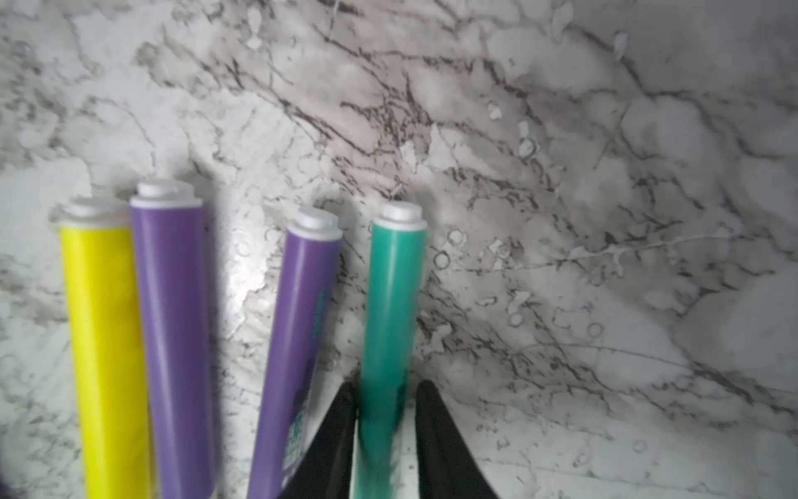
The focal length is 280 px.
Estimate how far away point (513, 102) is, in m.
0.08
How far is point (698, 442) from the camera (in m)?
0.11
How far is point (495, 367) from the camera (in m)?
0.10
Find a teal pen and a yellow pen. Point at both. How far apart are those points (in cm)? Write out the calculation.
Teal pen: pixel (393, 302), depth ≈ 7.7 cm
Yellow pen: pixel (104, 346), depth ≈ 7.7 cm
Gap across the image ≈ 8.1 cm
Depth gap = 7.7 - 7.7 = 0.0 cm
Distance = √(gap across the image² + depth gap²) = √(8.1² + 0.0²) = 8.1 cm
